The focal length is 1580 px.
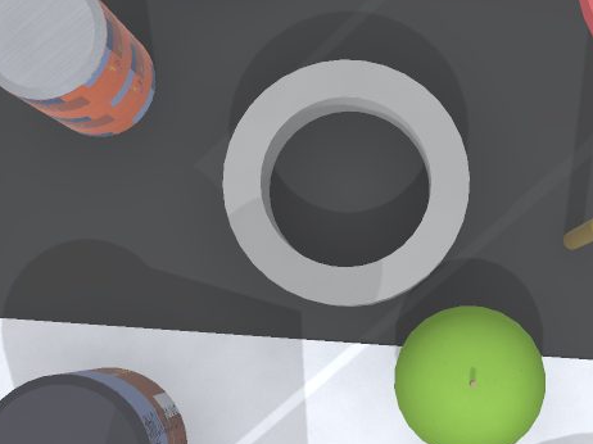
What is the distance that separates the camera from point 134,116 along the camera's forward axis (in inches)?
29.18

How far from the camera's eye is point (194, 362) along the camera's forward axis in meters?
0.749

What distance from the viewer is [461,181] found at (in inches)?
27.55

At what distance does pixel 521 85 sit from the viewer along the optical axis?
74.9 cm

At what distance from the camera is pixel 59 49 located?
0.628 meters

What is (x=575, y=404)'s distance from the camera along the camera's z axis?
28.98 inches

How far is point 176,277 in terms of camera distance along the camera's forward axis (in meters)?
0.754

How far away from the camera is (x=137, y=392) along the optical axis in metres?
0.683
